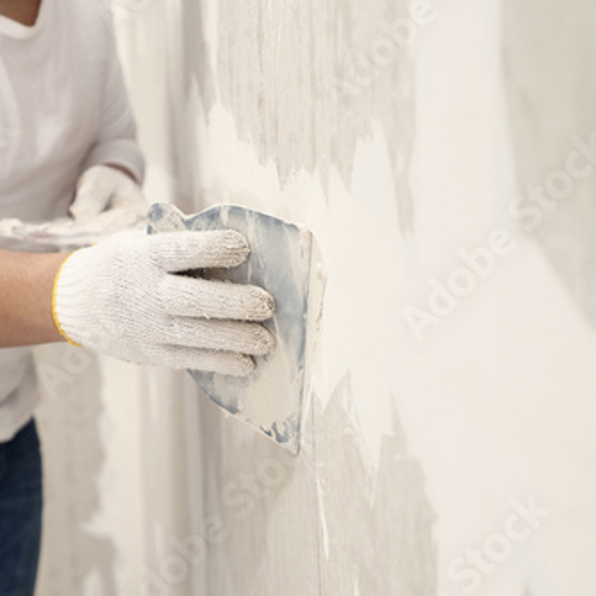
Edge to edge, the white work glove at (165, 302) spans 118 millimeters.
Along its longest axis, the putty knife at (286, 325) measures 221 millimeters.
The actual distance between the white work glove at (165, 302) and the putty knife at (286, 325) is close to 110 millimeters.
